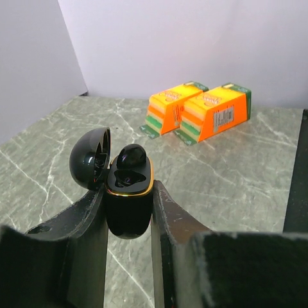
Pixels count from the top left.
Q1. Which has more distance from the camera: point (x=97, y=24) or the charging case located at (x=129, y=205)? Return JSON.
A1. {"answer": "point (x=97, y=24)"}

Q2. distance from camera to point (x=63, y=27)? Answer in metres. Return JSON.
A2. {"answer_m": 0.779}

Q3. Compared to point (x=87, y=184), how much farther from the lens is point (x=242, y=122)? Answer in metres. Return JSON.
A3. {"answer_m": 0.449}

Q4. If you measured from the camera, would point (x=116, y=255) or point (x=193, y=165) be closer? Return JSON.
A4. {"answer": "point (x=116, y=255)"}

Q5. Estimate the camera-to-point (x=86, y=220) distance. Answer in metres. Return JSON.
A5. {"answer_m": 0.084}

